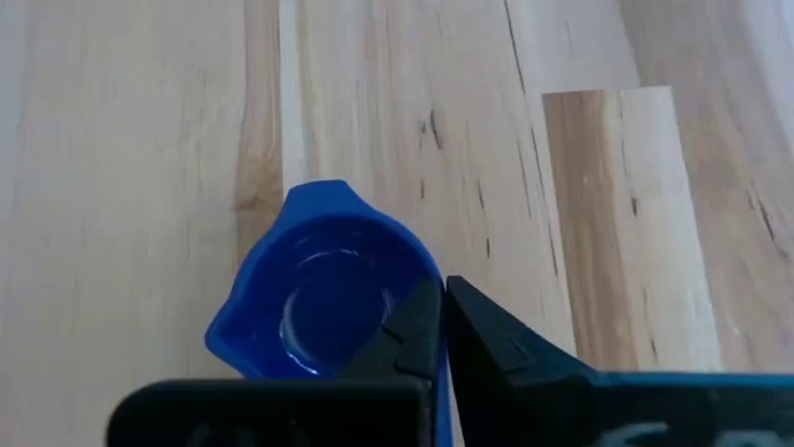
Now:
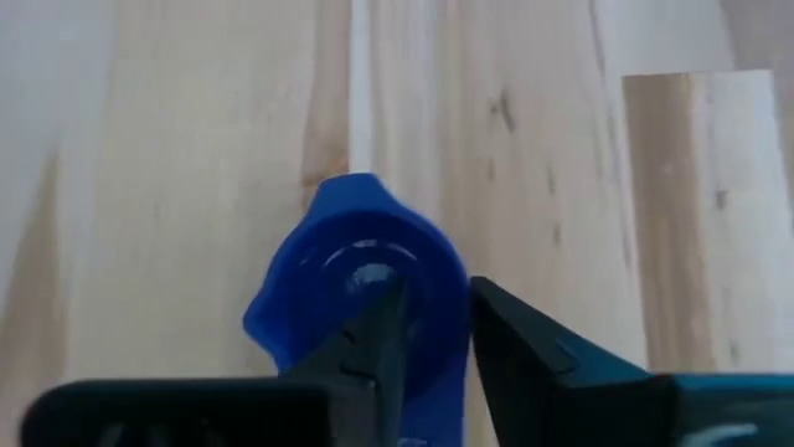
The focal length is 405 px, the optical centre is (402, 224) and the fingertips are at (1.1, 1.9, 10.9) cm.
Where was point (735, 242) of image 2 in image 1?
[649, 246]
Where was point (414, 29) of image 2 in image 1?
[344, 50]
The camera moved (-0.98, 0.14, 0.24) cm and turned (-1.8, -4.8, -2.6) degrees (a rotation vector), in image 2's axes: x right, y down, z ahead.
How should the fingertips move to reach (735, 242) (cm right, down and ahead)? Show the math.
Match in image 1: (649, 246)
Lens distortion: small
With the camera's turn undone = (649, 246) rotated by (1.8, 4.8, 2.6) degrees = (697, 247)
Shift in x = 697 - 735 = -38 px
Pixels from centre = 697 - 402 = 295 px
Depth = (focal length × move right - pixels from centre × move ahead) / shift = (405 × (-0.98) - 295 × 0.24) / (-38) = (-396.9 - 70.8) / (-38) = -467.7 / (-38) = 12.3 cm
Right of the camera ≈ 10.3 cm
Down from the camera ≈ 0.6 cm
Offset = (right, down, depth) - fingertips = (10.3, 0.6, 12.3) - (1.1, 1.9, 10.9) = (9.2, -1.3, 1.4) cm
Between the fingers? no
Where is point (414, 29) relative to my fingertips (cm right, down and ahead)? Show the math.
Match in image 1: (344, 50)
Lens distortion: small
With the camera's turn undone = (344, 50) rotated by (1.8, 4.8, 2.6) degrees = (386, 34)
Shift in x = 386 - 414 = -28 px
Pixels from centre = 386 - 402 = -16 px
Depth = (focal length × move right - pixels from centre × move ahead) / shift = (405 × (-0.98) - (-16) × 0.24) / (-28) = (-396.9 - (-3.84)) / (-28) = -393.06 / (-28) = 14.0 cm
Right of the camera = (x - centre x) × depth / focal length = (414 - 402) × 14.0 / 405 = 0.4 cm
Down from the camera = (y - centre y) × depth / focal length = (29 - 224) × 14.0 / 405 = -6.7 cm
Offset = (right, down, depth) - fingertips = (0.4, -6.7, 14.0) - (1.1, 1.9, 10.9) = (-0.7, -8.6, 3.1) cm
Between the fingers? no
